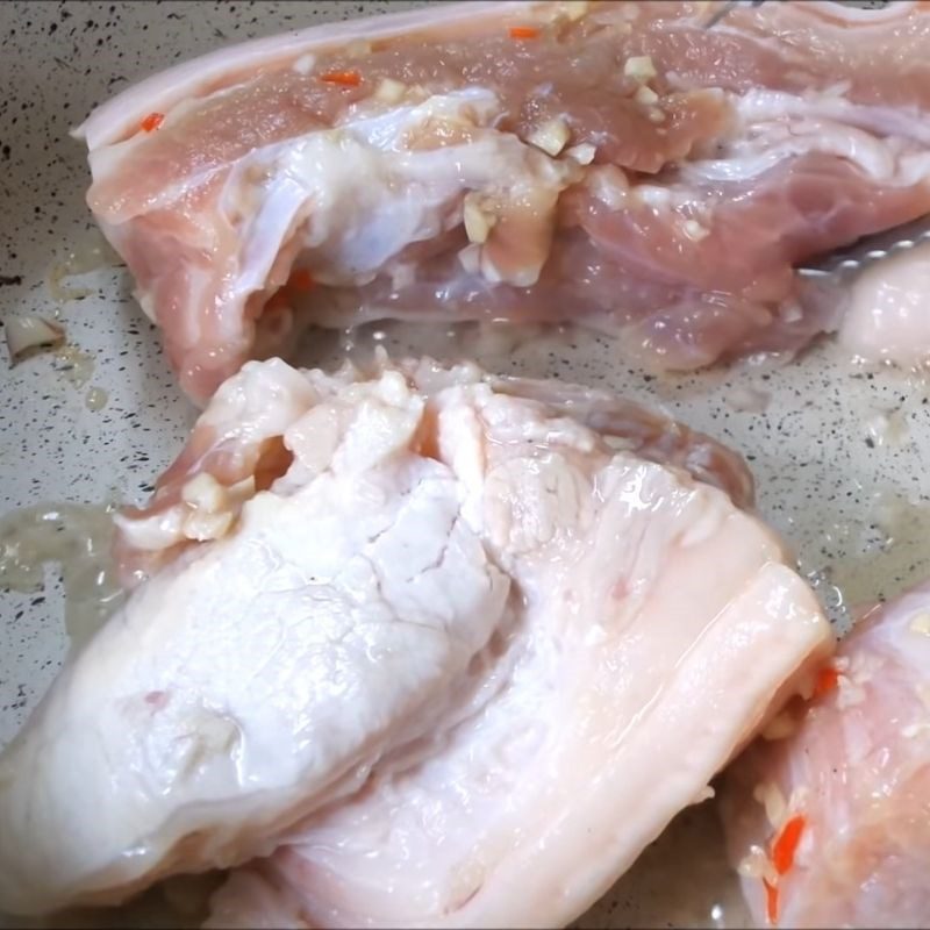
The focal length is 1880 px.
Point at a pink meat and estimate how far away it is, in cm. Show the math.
Location: (265, 458)
Edges: (116, 519), (730, 449)
Apparent size = √((730 - 116)² + (519 - 449)²) = 618 px
Physical size ≈ 8.5 cm
Distance = focal length · physical size / apparent size = 1880 · 8.5 / 618 = 25.9 cm
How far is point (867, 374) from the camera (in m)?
0.301
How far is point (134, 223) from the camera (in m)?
0.281
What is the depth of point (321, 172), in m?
0.274
